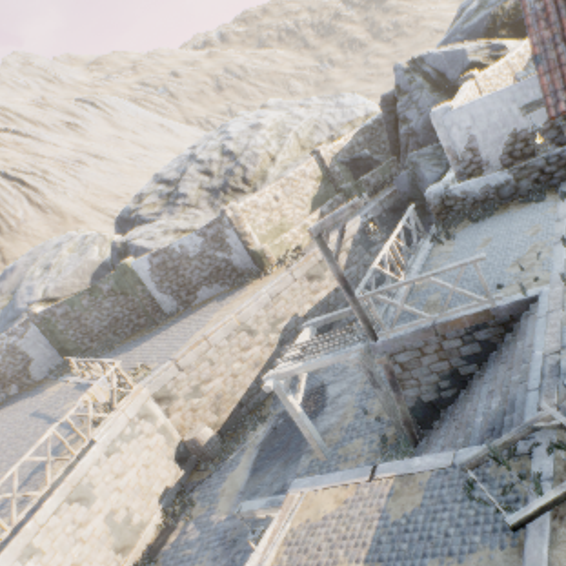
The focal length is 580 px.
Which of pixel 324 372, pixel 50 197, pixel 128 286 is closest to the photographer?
pixel 324 372

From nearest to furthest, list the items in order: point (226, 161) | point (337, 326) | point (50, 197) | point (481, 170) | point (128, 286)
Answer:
point (481, 170) < point (337, 326) < point (128, 286) < point (226, 161) < point (50, 197)

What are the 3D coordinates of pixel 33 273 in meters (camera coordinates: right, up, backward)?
(-13.71, 0.21, -35.42)

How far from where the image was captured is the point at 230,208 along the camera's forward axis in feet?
87.1

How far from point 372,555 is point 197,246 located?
21626mm

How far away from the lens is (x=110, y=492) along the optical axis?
57.0ft

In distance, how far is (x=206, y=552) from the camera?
15368mm

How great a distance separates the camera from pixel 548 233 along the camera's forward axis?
13.4 m

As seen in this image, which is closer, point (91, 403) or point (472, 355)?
point (472, 355)

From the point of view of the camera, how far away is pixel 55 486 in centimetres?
1621

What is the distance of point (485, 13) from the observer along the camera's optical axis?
1144 inches

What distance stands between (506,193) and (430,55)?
13.0 m

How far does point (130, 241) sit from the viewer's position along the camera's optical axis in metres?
32.4

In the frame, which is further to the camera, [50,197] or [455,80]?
[50,197]

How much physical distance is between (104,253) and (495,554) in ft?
102

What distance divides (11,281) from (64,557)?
26117 millimetres

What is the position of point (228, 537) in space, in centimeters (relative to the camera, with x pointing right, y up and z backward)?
(-146, -697, -1541)

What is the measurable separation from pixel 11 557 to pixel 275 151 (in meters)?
26.4

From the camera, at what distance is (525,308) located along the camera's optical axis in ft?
37.0

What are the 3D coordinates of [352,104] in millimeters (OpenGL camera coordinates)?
(4656, 11091, -38669)

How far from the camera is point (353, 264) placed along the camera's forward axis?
25805 millimetres

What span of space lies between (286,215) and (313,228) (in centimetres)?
1577

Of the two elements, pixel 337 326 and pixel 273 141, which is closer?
pixel 337 326
